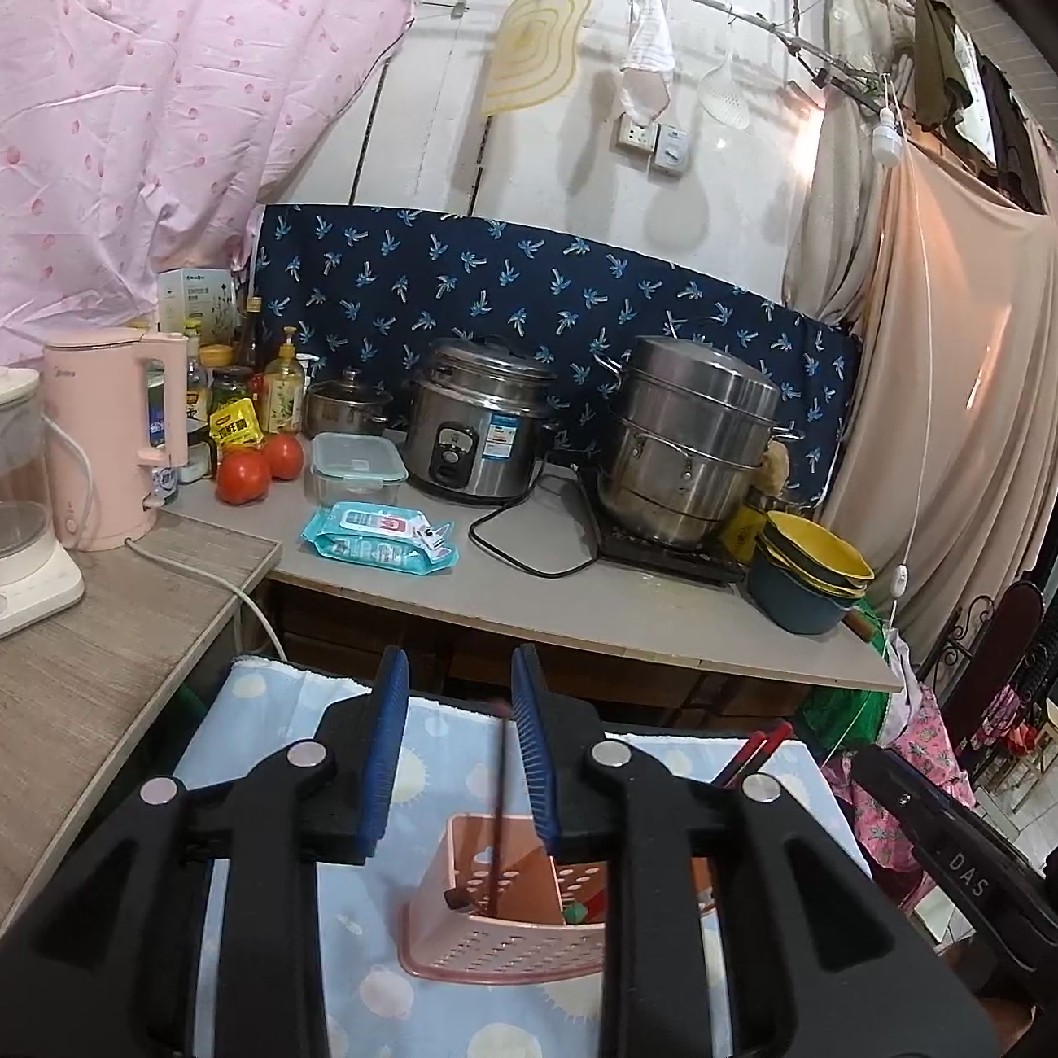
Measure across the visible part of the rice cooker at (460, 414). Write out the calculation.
True span: about 23.0 cm
Endpoints: (413, 404), (543, 433)
Apparent span = sqrt((543 - 413)^2 + (433 - 404)^2) = 133 px
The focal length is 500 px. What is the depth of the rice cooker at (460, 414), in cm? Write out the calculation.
Distance from the camera = focal length * true span / apparent span = 500 * 23.0 / 133 = 86.5 cm
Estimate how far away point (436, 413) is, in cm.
81.7
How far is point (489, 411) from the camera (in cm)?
79.6
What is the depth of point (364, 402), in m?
0.973
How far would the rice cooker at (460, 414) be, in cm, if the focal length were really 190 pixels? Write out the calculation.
Distance from the camera = focal length * true span / apparent span = 190 * 23.0 / 133 = 32.9 cm
